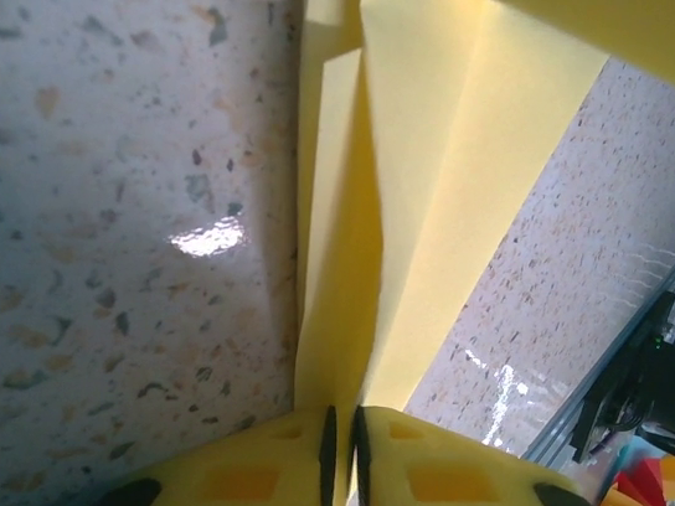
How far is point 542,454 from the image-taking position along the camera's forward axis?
285mm

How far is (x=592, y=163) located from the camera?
16.3cm

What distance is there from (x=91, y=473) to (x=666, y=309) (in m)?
0.495

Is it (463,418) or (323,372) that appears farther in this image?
(463,418)

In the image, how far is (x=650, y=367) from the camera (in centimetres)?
36.8

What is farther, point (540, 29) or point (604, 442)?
point (604, 442)

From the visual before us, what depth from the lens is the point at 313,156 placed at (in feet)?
0.216

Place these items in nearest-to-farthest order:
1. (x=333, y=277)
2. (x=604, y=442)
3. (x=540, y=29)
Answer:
(x=333, y=277) < (x=540, y=29) < (x=604, y=442)

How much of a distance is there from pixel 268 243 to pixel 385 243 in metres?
0.024

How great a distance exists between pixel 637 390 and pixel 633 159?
244mm

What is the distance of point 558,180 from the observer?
145mm

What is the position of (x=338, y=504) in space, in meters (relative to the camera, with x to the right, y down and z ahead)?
(0.000, 0.051, 0.097)

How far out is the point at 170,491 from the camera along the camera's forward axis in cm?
6.1

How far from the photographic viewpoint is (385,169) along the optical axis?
0.253 feet

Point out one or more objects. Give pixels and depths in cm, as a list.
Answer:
- paper (413, 191): 8.6 cm

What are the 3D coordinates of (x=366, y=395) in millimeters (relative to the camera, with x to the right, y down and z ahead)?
(6, 30, 101)

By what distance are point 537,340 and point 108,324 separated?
17.2 centimetres

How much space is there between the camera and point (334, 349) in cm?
8.4
